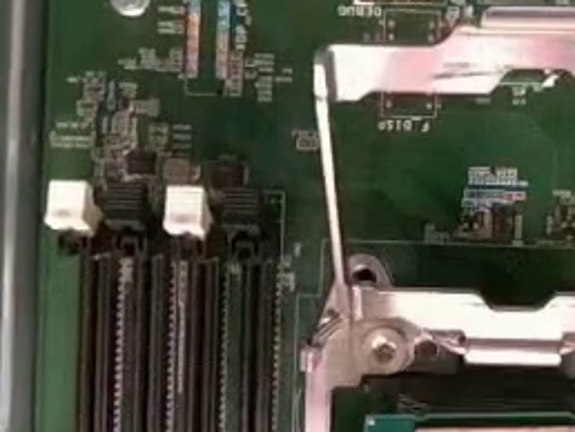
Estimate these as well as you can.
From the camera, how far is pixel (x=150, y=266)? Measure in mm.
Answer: 170
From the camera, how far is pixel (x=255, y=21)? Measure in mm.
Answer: 170
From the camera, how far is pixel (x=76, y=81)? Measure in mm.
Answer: 177
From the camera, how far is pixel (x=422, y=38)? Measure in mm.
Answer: 164
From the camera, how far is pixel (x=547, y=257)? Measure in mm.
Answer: 161
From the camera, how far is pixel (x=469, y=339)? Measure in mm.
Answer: 156
